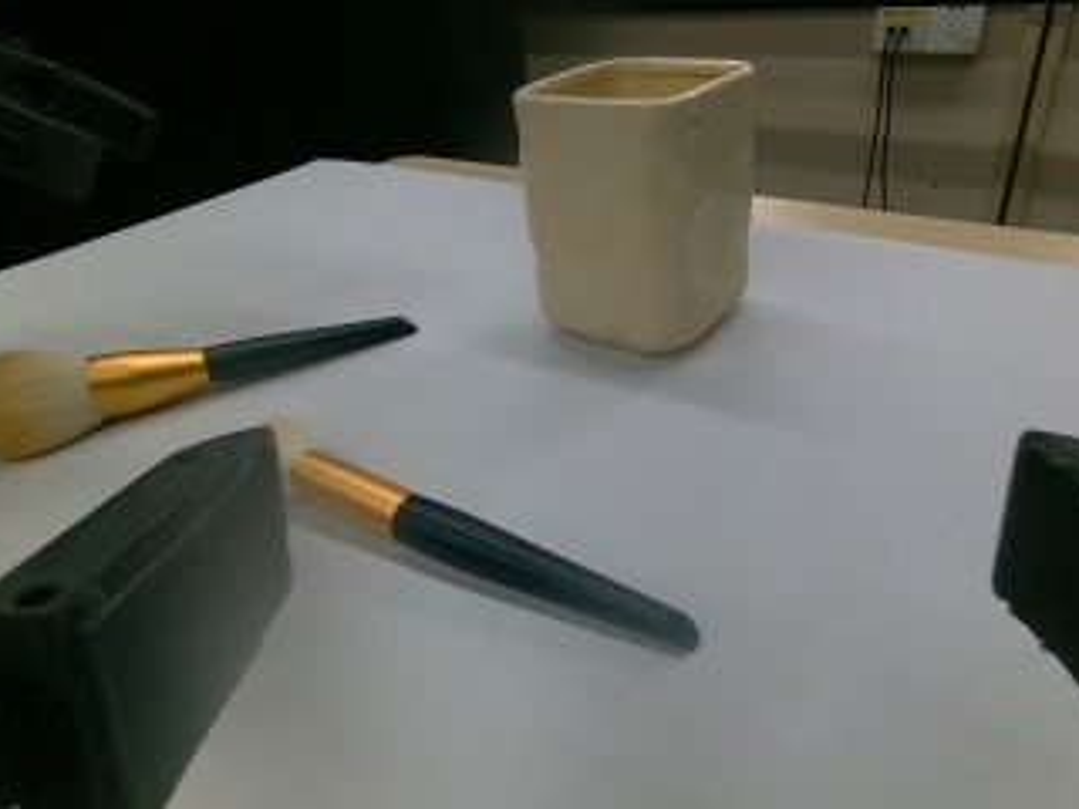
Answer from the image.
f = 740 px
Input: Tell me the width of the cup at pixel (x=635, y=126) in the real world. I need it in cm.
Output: 9.6
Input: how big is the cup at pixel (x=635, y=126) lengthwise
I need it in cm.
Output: 13.6
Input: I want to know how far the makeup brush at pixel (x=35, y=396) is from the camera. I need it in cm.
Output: 29.2
